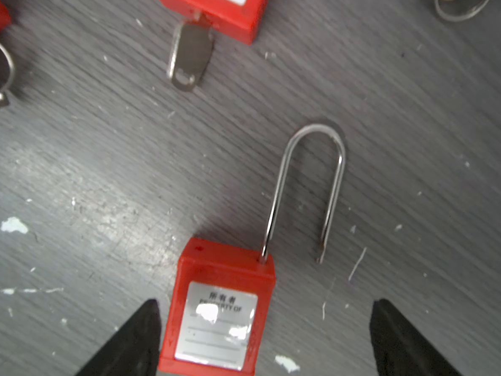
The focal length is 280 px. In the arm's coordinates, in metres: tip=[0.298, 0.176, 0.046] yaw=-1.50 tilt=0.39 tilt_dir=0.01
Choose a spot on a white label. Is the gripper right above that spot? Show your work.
White label: pixel (218, 329)
Where the gripper would land: (264, 281)
Error right in the image ≈ -0.018 m
Error up in the image ≈ -0.019 m
Image right, in the arm's axes = (cos(yaw), sin(yaw)) = (cos(-1.50), sin(-1.50)) = (0.071, -0.997)
Image up, in the arm's axes = (-sin(yaw), cos(yaw)) = (0.997, 0.071)
Move = error right × image right + error up × image up = -0.018 × (0.071, -0.997) + (-0.019) × (0.997, 0.071) = (-0.020, 0.017) m
New position = tip + move = (0.298, 0.176) + (-0.020, 0.017) = (0.278, 0.193) m
Length of the move = √((-0.020)² + 0.017²) = 0.026 m
Lined up (within 0.02 m)? 0.026 ≥ 0.02, so no
